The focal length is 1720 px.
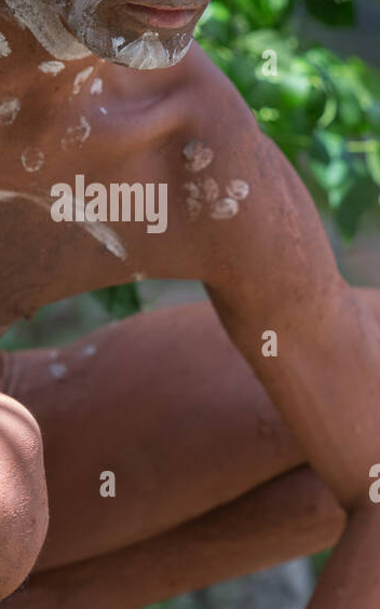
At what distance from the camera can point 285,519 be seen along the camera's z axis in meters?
2.73

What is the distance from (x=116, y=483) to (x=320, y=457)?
0.39 metres

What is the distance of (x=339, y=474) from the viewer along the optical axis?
2.43 m

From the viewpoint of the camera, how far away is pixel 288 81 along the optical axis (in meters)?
3.05

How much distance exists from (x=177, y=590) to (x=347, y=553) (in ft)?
1.61

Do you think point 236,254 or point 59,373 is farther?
point 59,373

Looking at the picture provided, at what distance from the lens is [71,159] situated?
2.16m

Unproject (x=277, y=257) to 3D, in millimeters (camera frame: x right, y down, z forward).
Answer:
(116, -62, 2275)

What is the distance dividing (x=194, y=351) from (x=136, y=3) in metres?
0.88

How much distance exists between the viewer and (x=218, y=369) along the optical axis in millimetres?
2691

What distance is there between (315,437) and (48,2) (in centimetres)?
73

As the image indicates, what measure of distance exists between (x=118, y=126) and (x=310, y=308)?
1.22ft

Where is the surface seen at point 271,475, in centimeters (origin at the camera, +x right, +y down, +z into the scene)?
(13, 26, 268)

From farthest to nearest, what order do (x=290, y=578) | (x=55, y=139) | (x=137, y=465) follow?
(x=290, y=578) > (x=137, y=465) > (x=55, y=139)

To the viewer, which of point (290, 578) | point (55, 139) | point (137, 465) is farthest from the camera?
point (290, 578)

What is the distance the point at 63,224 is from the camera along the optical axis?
2.22 m

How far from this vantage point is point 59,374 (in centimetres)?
274

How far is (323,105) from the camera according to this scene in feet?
10.2

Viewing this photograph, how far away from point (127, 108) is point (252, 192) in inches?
7.9

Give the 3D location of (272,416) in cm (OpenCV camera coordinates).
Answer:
(13, 17, 264)

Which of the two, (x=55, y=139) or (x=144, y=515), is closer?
(x=55, y=139)

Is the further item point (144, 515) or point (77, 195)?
point (144, 515)

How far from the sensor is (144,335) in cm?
276
